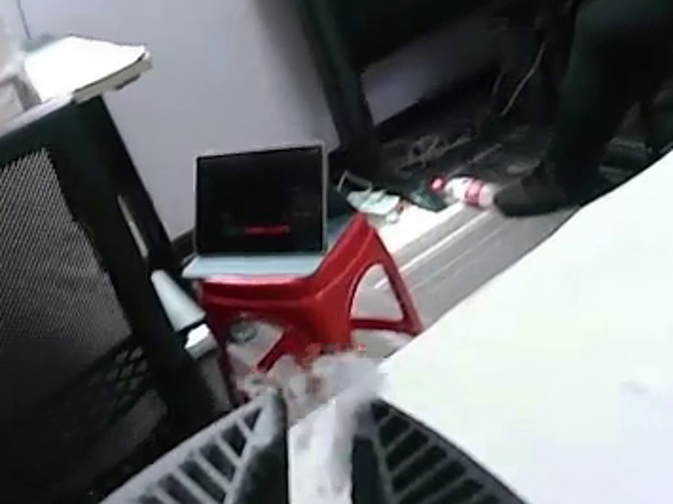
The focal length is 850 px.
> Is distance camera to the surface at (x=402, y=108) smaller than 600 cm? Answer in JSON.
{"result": true}
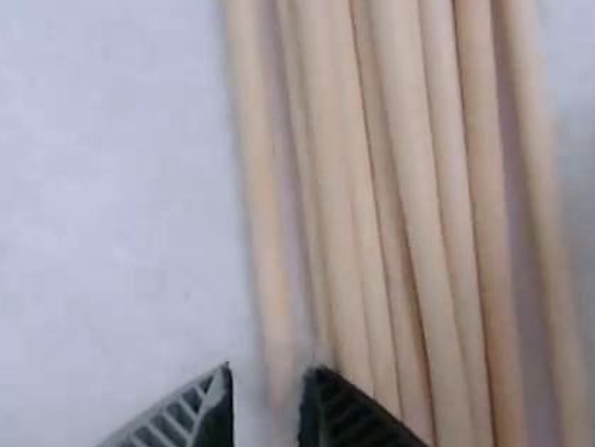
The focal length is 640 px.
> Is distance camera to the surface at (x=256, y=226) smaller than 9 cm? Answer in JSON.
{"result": false}
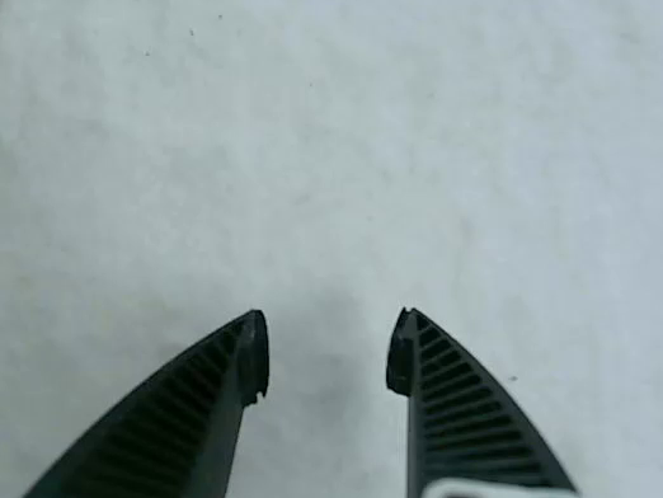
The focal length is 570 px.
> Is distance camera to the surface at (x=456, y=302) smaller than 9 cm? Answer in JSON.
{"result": false}
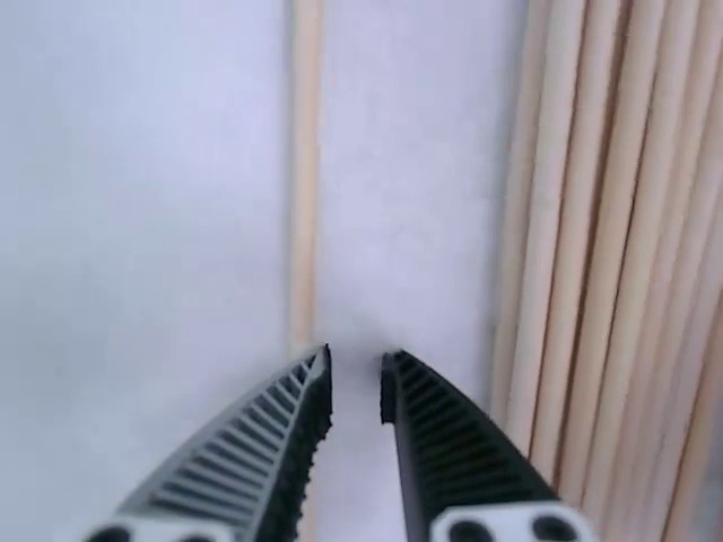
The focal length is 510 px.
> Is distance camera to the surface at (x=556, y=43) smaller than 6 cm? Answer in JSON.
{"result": false}
